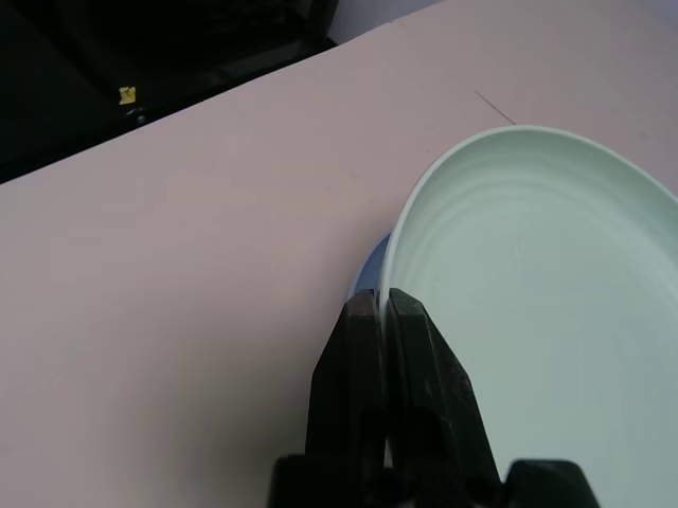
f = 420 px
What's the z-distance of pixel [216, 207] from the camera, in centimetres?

24.5 centimetres

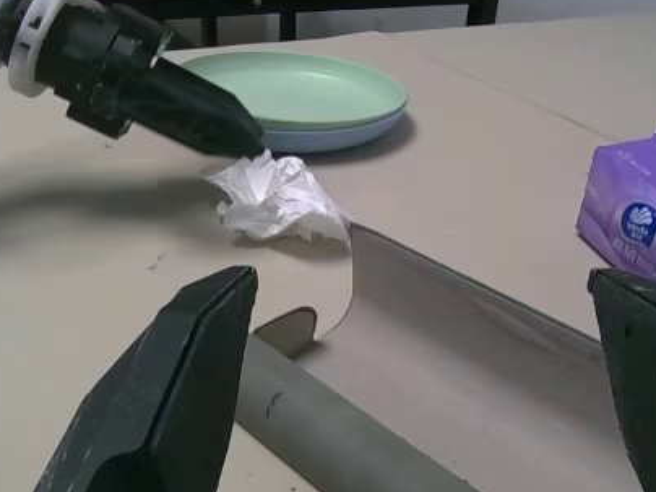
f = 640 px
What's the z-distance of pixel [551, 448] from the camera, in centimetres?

25.2 centimetres

